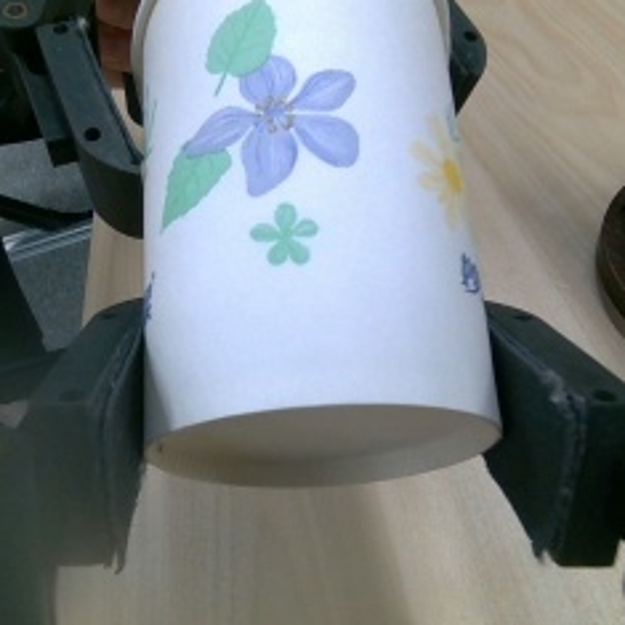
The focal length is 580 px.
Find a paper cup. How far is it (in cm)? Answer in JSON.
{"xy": [320, 386], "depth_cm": 6.6}
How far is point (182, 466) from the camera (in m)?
0.09
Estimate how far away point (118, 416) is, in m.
0.07
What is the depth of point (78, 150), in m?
0.10
